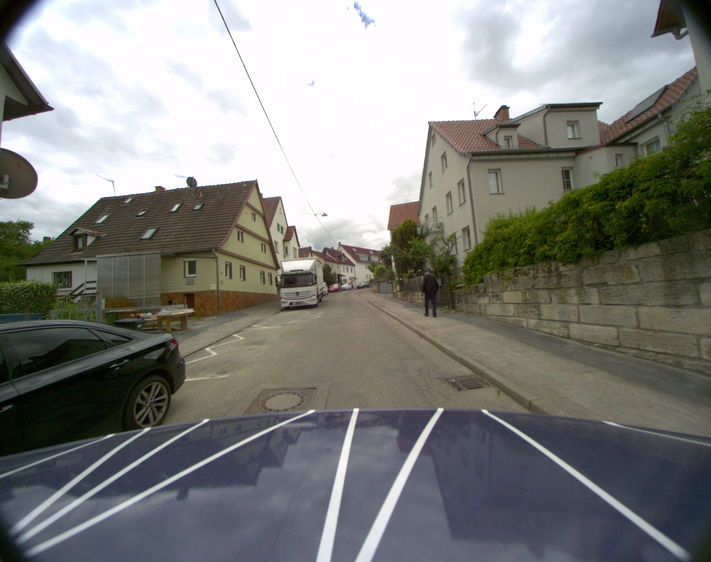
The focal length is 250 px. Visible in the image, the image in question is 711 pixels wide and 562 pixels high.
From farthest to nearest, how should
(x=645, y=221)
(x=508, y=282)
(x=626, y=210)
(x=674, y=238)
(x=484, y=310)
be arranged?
1. (x=484, y=310)
2. (x=508, y=282)
3. (x=626, y=210)
4. (x=645, y=221)
5. (x=674, y=238)

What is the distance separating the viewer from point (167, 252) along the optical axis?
51.4ft

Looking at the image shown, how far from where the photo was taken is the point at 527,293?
5.69m

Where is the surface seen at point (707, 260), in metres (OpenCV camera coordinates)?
(3.90, -0.26, 2.78)

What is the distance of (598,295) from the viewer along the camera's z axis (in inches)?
162

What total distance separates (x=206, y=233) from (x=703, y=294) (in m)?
21.3

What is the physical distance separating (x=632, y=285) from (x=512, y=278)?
8.42 feet

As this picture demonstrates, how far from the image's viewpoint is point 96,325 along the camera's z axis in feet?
18.0

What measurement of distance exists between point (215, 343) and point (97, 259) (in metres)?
13.4

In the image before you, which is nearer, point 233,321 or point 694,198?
point 694,198

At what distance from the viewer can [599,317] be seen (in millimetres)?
4081

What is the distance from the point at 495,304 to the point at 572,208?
10.5 feet

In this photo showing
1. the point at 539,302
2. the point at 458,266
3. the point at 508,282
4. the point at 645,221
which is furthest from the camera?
the point at 458,266

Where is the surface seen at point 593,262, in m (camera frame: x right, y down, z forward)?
(3.84, -0.34, 4.05)

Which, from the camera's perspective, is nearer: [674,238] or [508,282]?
[674,238]

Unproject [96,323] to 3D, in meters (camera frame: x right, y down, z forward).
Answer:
(-5.72, 0.88, 5.48)

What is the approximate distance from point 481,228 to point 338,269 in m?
44.5

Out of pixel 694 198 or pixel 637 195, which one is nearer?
pixel 694 198

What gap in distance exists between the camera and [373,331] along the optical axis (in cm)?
849

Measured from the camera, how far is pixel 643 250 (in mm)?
3760

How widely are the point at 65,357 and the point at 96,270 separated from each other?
19.3 metres

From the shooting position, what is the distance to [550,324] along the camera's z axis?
5062 mm

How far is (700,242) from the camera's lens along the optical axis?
120 inches
